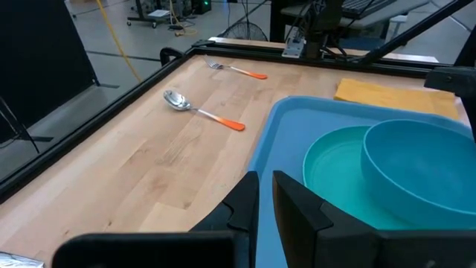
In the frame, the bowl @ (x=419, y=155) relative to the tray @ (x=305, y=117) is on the right.
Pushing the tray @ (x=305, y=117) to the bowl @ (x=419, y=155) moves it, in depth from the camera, closer
